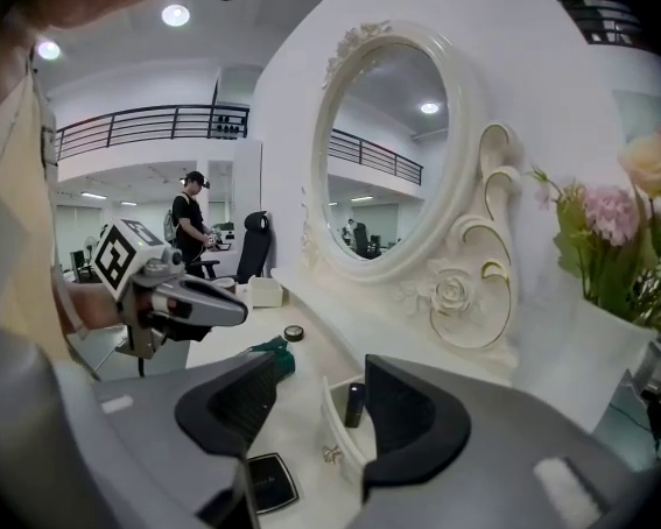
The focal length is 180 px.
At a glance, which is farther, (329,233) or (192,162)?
(192,162)

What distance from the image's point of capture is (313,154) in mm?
551

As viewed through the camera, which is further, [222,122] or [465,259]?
[222,122]

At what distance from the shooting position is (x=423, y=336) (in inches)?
10.66

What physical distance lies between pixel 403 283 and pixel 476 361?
0.174 m

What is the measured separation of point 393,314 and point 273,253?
110.5 cm

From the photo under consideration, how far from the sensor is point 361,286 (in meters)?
0.407

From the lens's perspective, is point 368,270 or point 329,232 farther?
point 329,232

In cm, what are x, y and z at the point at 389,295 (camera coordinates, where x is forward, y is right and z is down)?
(34.2, 12.0, 6.2)

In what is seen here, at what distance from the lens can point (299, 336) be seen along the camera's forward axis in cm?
40.0

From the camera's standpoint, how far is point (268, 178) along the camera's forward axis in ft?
4.320

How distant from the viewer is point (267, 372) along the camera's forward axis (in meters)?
0.079

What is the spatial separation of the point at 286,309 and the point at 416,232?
452 mm

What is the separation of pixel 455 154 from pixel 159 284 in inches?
15.93

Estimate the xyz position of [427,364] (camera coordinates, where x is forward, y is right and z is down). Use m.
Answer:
(0.215, 0.140, 0.142)

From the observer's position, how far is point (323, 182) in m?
0.582

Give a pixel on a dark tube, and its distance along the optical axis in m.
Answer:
[353,404], 0.173 m

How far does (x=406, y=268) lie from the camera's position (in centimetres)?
29.5
